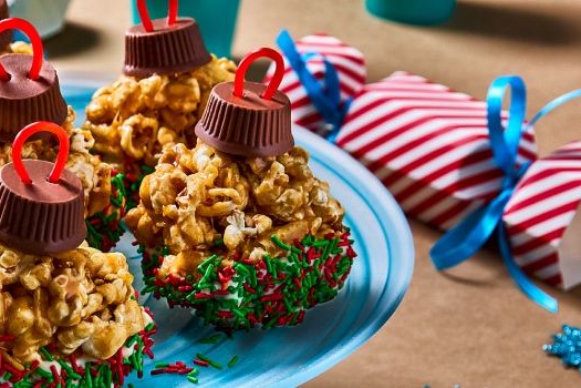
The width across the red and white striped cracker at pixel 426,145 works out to 4.9 cm.
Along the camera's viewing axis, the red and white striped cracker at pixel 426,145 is 79.5 cm out.
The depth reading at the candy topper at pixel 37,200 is 55.5 cm.
